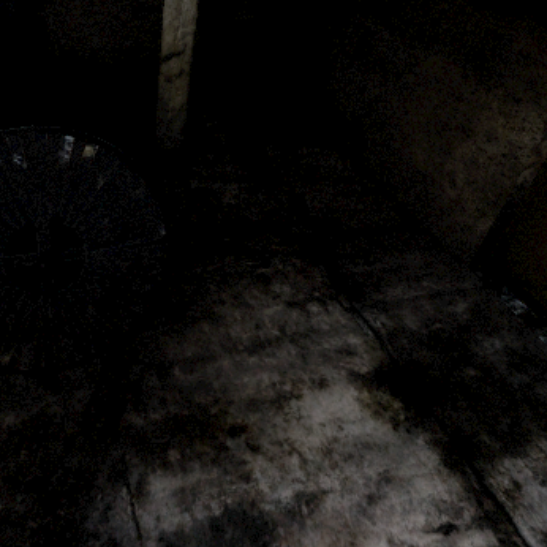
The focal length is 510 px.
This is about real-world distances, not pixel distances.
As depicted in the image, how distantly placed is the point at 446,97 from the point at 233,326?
415cm

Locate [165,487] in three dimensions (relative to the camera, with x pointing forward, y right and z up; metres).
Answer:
(4.11, -0.87, -1.63)

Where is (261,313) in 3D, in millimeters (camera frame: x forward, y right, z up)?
(5636, -170, -405)

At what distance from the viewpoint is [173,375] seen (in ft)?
15.8

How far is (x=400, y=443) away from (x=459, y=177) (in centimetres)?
359

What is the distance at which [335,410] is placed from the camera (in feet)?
16.3

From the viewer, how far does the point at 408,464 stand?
4.77 meters

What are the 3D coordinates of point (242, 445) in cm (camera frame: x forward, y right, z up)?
(451, -30, -141)

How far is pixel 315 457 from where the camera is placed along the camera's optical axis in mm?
4600

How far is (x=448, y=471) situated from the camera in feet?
15.8

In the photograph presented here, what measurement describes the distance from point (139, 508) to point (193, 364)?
1.36 meters

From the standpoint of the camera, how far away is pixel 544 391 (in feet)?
18.8

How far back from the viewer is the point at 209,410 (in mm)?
4664

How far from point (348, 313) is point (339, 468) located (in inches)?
71.2

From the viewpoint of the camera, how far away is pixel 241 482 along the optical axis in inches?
169

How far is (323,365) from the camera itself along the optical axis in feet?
17.4

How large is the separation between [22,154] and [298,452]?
3306 millimetres
